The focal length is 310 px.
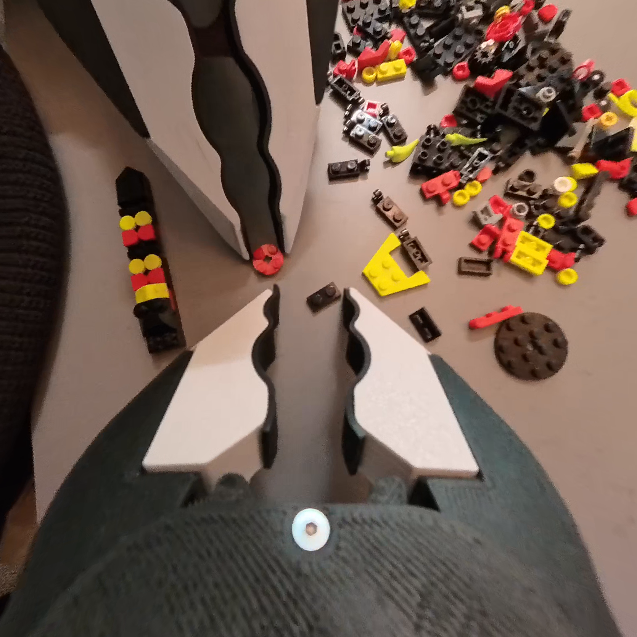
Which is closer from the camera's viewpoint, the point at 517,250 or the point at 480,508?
the point at 480,508

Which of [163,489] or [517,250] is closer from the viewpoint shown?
[163,489]

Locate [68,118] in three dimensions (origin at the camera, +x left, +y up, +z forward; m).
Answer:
(0.146, 0.116, 0.176)

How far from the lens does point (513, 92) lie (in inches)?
6.10

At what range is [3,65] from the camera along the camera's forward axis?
0.162 meters

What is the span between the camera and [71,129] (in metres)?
0.175

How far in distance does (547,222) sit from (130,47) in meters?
0.190

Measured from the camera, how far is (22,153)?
5.88 inches

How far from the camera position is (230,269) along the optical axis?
0.161 metres

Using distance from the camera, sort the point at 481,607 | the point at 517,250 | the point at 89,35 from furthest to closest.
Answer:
1. the point at 517,250
2. the point at 89,35
3. the point at 481,607

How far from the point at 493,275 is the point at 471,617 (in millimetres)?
147

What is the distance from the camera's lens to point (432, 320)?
5.92 inches

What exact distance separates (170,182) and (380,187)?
11.5 cm

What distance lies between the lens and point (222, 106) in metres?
0.174

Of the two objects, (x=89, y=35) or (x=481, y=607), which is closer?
(x=481, y=607)

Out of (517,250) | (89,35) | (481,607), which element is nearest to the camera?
(481,607)

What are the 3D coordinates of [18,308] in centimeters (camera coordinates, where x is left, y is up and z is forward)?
(14.3, 0.5, 14.4)

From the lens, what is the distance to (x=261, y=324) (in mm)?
105

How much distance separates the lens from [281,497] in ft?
0.475

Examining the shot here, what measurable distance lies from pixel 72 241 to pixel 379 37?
0.203 m

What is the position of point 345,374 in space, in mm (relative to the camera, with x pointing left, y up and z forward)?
(-13, -28, 152)

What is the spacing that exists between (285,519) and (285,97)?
13.3 centimetres

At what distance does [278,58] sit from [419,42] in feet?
0.375
